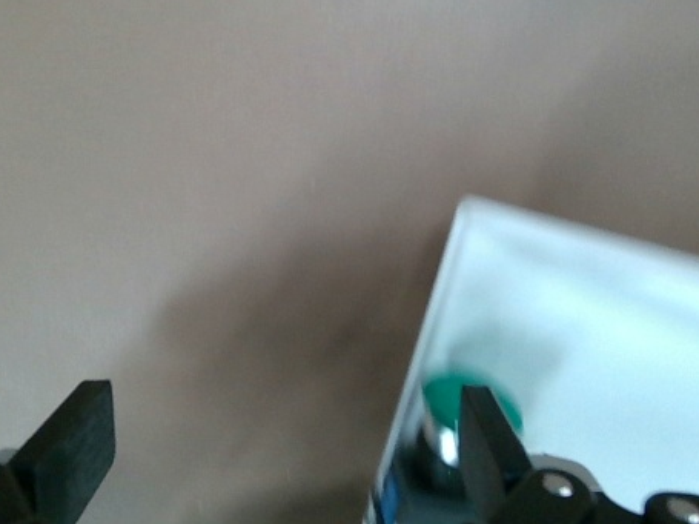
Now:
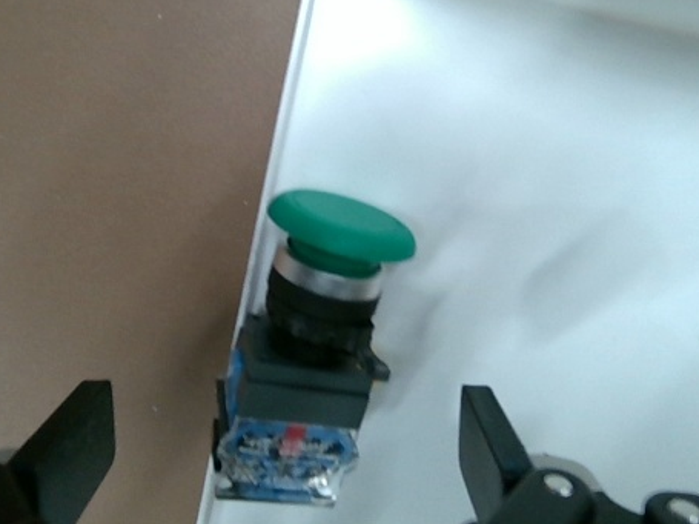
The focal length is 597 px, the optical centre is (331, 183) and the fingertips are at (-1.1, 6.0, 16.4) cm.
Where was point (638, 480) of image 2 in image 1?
out of view
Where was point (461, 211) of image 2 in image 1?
[550, 388]
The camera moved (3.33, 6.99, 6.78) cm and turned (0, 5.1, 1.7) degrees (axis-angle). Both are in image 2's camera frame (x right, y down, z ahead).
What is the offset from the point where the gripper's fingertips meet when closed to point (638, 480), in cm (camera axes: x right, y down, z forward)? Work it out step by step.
Same point in image 1: out of view, so can't triangulate
Depth by eye: about 19.1 cm
Right of the camera: about 10.0 cm
Down from the camera: about 9.6 cm
From the fingertips = (right, down, depth) - fingertips = (10.0, 9.6, 19.1) - (-1.1, 6.0, 16.4) = (11.1, 3.6, 2.7) cm
Would closing now pinch that exact spot? no
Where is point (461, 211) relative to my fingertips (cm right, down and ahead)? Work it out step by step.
Same point in image 1: (550, 388)
Lens distortion: small
With the camera's turn undone = (550, 388) rotated by (0, -5.1, -1.7) degrees = (497, 377)
Parallax in y = 377 - 211 = 166 px
Pixels from centre = 377 - 183 = 194 px
Depth = (focal length * move down - pixels from centre * move ahead) / parallax = (597 * 6.99 - 194 * 6.78) / 166 = (4173.03 - 1315.32) / 166 = 2857.71 / 166 = 17.2 cm
Right of the camera = (x - centre x) * depth / focal length = (461 - 331) * 17.2 / 597 = 3.7 cm
Down from the camera = (y - centre y) * depth / focal length = (211 - 183) * 17.2 / 597 = 0.8 cm
From the fingertips = (right, down, depth) - fingertips = (3.7, 0.8, 17.2) - (-1.1, 6.0, 16.4) = (4.8, -5.2, 0.8) cm
Would closing now pinch that exact spot? no
